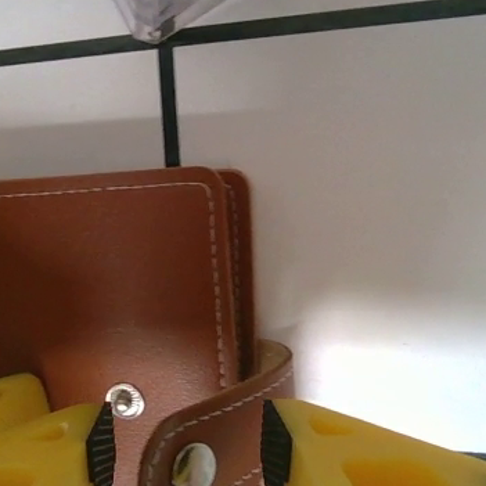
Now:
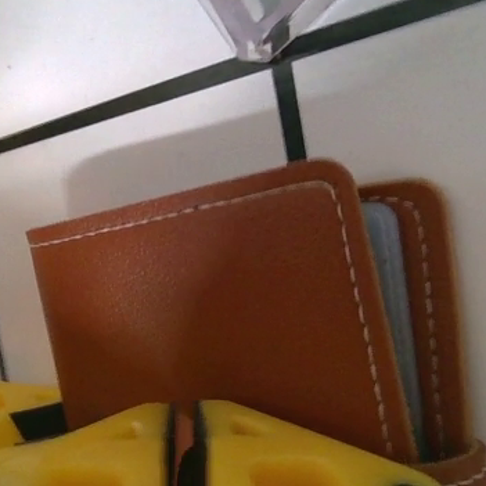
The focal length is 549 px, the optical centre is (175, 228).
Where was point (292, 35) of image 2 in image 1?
[178, 26]
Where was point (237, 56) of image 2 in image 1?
[132, 34]
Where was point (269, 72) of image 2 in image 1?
[155, 52]
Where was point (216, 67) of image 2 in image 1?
[111, 39]
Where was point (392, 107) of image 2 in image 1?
[244, 94]
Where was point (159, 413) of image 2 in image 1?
on the gripper
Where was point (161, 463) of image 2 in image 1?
on the gripper
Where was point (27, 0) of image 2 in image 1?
out of view
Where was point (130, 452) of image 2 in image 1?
on the gripper
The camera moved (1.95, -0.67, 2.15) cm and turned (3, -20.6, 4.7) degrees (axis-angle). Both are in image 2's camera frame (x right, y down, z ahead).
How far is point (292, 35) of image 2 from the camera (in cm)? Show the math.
Same point in image 1: (178, 26)
Lens distortion: small
Corrected for the turn = (178, 26) rotated by (-3, 20.6, -4.7) degrees = (366, 39)
Shift in x = 366 − 292 = 74 px
Pixels from centre = 366 − 175 = 191 px
Depth = (focal length × move right − pixels from centre × move ahead) ÷ shift = (549 × 1.95 − 191 × 2.15) ÷ 74 = (1070.55 − 410.65) ÷ 74 = 659.9 ÷ 74 = 8.9 cm
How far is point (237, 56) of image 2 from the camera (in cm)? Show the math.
Same point in image 1: (132, 34)
Lens distortion: small
Corrected for the turn = (132, 34) rotated by (-3, 20.6, -4.7) degrees = (317, 56)
Shift in x = 317 − 237 = 80 px
Pixels from centre = 317 − 175 = 142 px
Depth = (focal length × move right − pixels from centre × move ahead) ÷ shift = (549 × 1.95 − 142 × 2.15) ÷ 80 = (1070.55 − 305.3) ÷ 80 = 765.25 ÷ 80 = 9.6 cm
